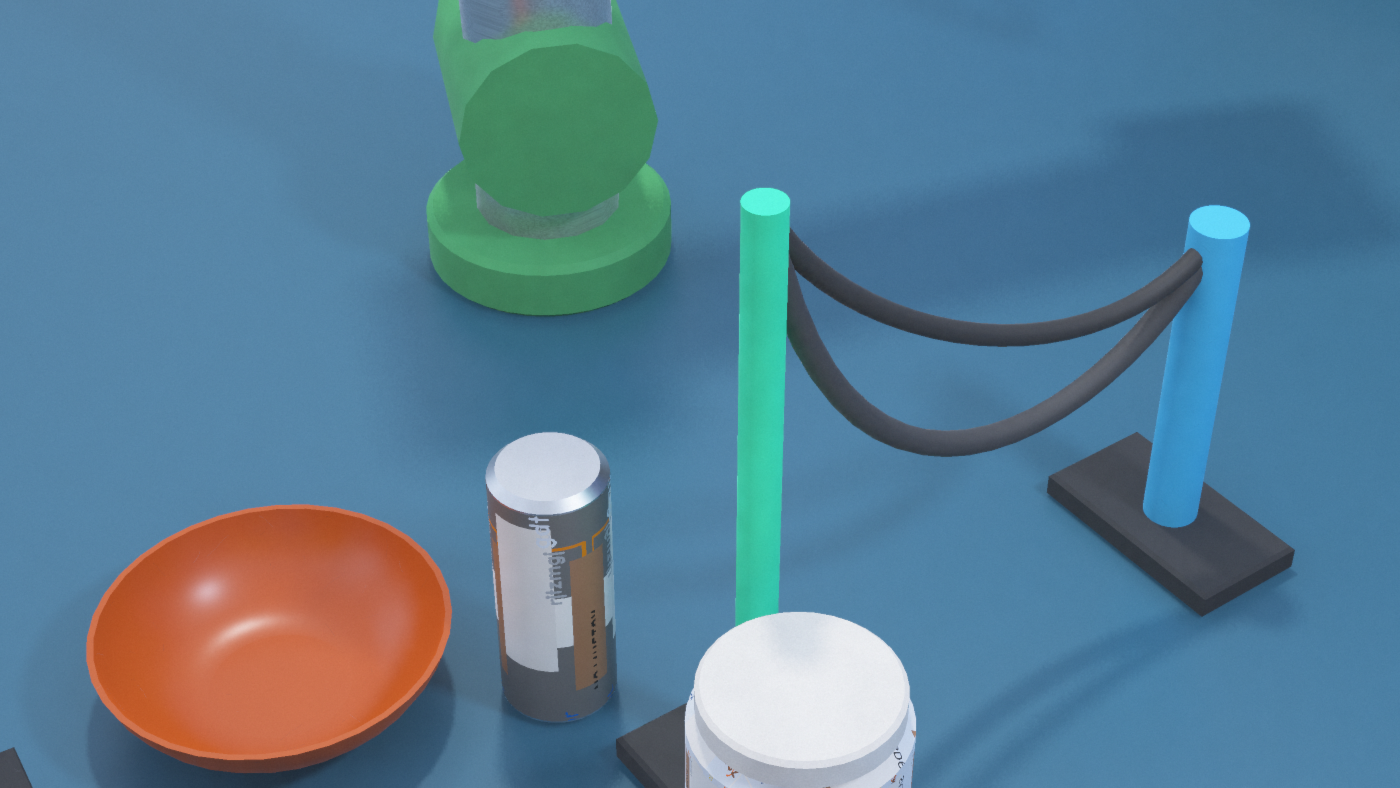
Input: I'm wondering how far the bowl @ x=269, y=637 is from the can @ x=553, y=575. (Unit: centimetres)
Output: 17.6
Input: Where along the depth axis is the jar @ x=799, y=708, counting from the camera (centimetres)?
Output: 85.6
Input: How far is pixel x=1395, y=613 located from pixel x=1054, y=414 (centimetres)?
Output: 21.4
Input: how far pixel x=133, y=632 from the jar @ x=799, y=708
(Unit: centimetres)
Output: 35.1
Input: Would you say the can @ x=553, y=575 sits under 70 centimetres away from the camera? (yes/no)
Output: No.
